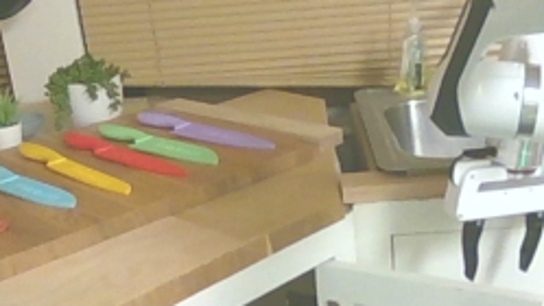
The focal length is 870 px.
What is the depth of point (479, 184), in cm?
116.3
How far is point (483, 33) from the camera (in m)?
0.93
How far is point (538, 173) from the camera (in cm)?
120.0
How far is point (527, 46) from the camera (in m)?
1.09
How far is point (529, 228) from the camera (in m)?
1.24
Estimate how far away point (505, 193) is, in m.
1.18
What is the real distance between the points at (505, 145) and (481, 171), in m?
0.05
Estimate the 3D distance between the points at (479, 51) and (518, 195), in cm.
30.2
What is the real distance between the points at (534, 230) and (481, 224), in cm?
9.6
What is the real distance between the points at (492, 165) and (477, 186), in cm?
3.5
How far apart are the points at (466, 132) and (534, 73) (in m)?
0.11
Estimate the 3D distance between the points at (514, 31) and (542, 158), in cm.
29.4
